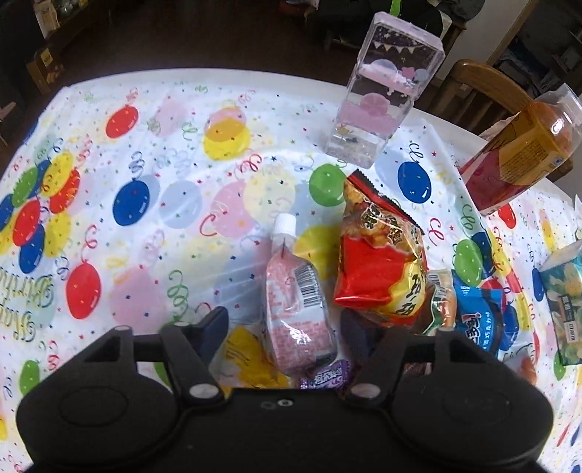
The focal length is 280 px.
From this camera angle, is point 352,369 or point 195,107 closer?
point 352,369

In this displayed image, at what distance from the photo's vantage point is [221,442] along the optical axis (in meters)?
0.04

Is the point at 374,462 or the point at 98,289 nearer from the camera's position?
the point at 374,462

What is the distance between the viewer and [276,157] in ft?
0.82

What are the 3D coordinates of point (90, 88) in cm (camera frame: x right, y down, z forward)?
(-27.2, -20.7, 25.8)

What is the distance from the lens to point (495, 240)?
243 millimetres

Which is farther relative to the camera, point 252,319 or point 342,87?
point 342,87

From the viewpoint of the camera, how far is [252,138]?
254mm

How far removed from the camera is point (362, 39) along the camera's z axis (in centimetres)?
127.9

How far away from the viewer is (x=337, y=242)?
227 mm

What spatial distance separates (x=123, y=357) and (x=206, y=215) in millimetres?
162

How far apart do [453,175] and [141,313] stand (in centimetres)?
32.7

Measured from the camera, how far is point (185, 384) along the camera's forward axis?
60 millimetres

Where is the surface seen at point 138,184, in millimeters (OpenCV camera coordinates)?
(-138, -48, 220)

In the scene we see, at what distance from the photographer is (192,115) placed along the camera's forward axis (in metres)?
0.26

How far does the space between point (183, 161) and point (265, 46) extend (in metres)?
1.63

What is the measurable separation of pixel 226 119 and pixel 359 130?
0.439ft
